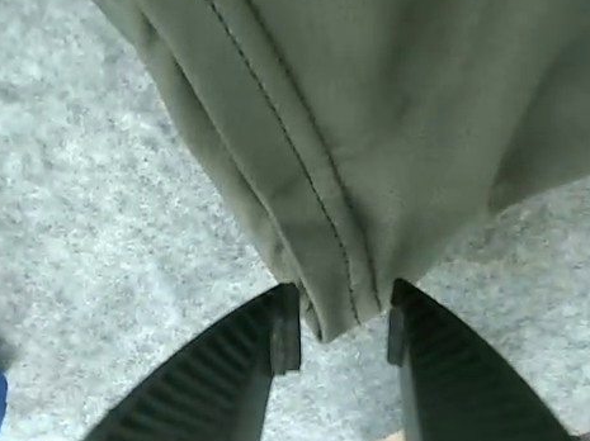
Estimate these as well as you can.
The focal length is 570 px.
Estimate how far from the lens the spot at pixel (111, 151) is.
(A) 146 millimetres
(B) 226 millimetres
(A) 146 millimetres
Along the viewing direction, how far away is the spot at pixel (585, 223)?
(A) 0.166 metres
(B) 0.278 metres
(A) 0.166 metres
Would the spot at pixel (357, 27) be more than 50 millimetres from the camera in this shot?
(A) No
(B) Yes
(B) Yes
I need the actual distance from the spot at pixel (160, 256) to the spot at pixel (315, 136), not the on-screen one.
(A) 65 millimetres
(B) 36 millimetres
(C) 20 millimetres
(A) 65 millimetres
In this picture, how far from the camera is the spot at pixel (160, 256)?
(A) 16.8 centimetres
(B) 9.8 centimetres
(A) 16.8 centimetres
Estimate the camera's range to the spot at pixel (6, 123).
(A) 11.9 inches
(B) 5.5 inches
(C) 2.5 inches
(B) 5.5 inches
